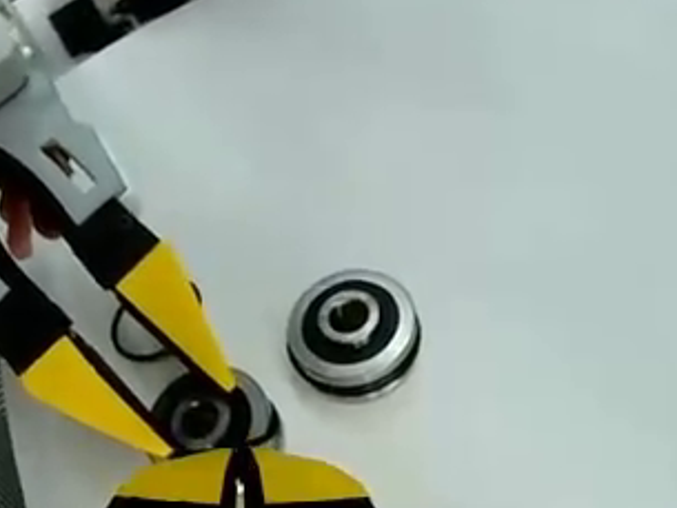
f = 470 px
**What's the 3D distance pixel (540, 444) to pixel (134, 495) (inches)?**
approx. 4.4 in

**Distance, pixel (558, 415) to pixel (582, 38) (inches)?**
approx. 10.2 in

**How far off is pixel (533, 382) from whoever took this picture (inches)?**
approx. 5.5 in

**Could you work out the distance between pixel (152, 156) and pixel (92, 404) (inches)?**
approx. 7.8 in

